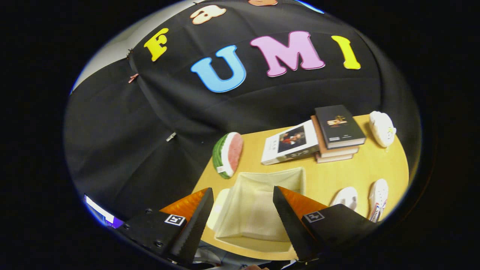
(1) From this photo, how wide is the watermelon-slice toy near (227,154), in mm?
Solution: About 155 mm.
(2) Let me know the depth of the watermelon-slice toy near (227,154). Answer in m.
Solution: About 0.609 m.
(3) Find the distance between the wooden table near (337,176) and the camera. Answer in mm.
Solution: About 349 mm.
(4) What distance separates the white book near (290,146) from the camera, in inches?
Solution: About 19.2 in.
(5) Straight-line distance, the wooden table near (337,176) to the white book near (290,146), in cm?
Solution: About 25.1 cm.
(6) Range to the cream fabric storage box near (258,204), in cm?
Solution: About 40.2 cm.
